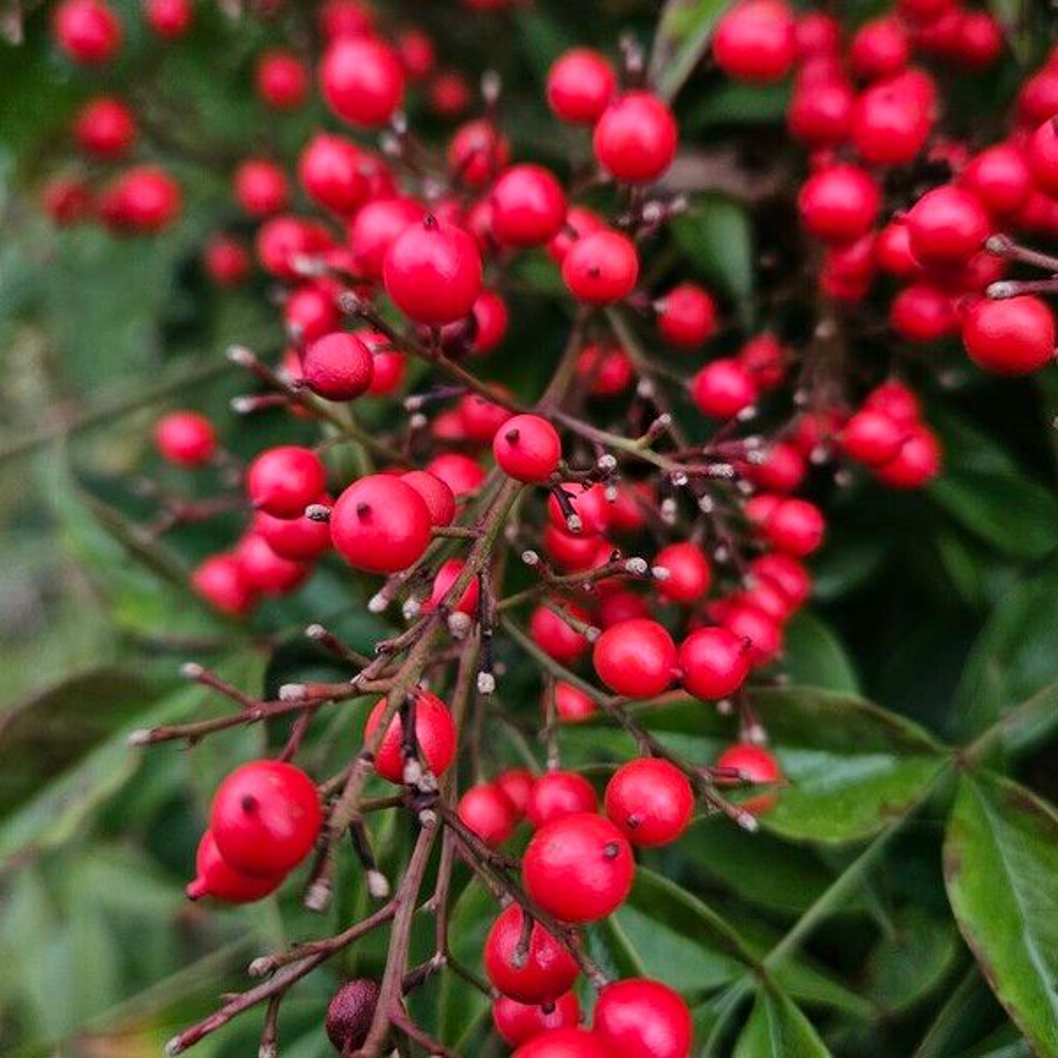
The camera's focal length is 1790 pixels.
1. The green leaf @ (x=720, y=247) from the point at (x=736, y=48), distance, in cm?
2.0cm
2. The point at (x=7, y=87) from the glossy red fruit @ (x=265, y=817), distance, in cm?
12.9cm
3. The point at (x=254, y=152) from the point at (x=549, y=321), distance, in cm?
6.3cm
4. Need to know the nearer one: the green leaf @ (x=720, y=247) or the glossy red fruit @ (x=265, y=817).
The glossy red fruit
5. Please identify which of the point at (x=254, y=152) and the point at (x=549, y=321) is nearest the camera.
The point at (x=549, y=321)
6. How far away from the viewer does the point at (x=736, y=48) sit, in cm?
17.9cm
